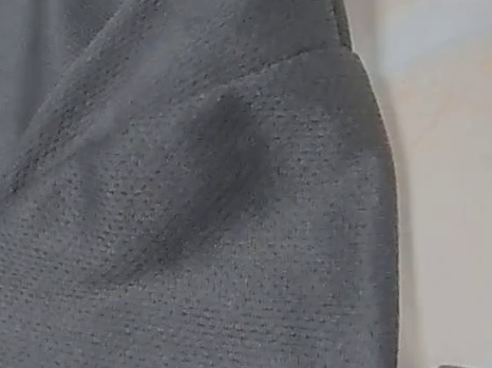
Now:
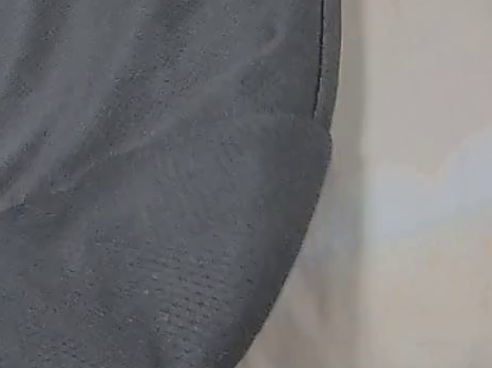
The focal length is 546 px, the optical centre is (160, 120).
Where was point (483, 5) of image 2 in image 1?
out of view
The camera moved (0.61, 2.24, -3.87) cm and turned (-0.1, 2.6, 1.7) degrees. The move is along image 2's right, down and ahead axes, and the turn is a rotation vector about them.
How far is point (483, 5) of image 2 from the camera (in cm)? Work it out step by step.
Match in image 1: out of view, so can't triangulate
Estimated depth ≈ 11.8 cm
